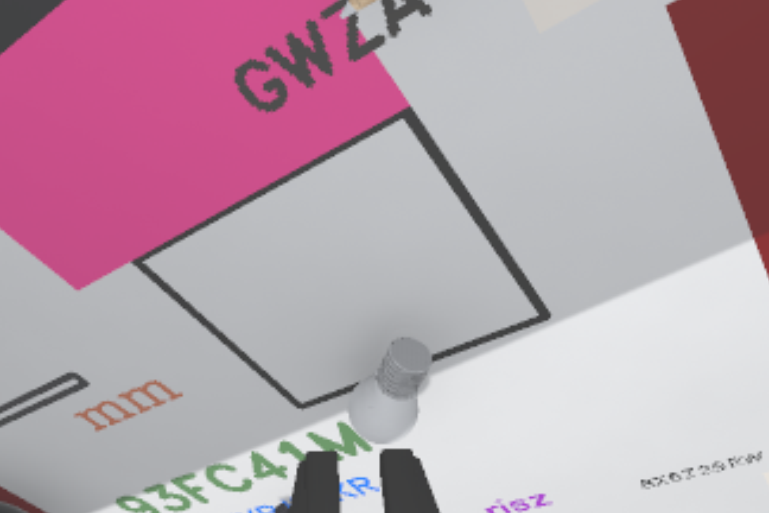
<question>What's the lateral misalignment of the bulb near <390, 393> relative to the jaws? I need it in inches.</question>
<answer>Approximately 0.5 inches to the right.</answer>
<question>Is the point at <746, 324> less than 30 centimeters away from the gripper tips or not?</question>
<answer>Yes.</answer>
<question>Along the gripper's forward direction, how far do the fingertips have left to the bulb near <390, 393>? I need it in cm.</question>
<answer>4.9 centimeters forward.</answer>
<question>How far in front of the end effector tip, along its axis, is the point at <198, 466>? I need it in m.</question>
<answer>Around 0.091 meters to go.</answer>
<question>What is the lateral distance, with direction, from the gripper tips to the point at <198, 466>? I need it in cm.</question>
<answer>Approximately 5.7 centimeters to the left.</answer>
